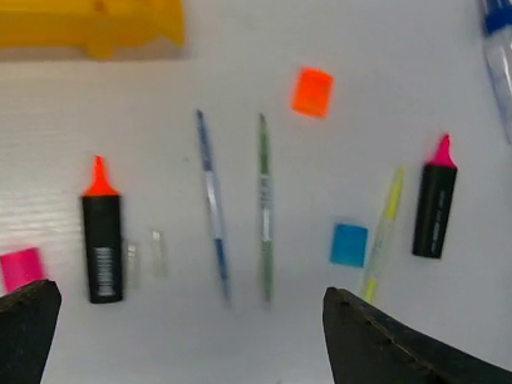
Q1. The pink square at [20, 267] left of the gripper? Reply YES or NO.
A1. YES

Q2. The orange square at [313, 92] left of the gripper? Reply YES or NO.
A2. NO

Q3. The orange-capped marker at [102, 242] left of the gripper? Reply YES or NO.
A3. YES

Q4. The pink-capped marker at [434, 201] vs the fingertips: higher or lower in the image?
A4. higher

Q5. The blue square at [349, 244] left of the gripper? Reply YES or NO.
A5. NO

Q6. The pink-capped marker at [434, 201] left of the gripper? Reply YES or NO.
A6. NO

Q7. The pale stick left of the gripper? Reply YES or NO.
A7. NO

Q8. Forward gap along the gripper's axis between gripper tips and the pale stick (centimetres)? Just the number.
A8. 16.9

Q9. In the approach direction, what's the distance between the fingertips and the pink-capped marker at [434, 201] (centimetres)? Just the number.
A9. 18.4

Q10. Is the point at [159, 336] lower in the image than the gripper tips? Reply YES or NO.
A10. YES

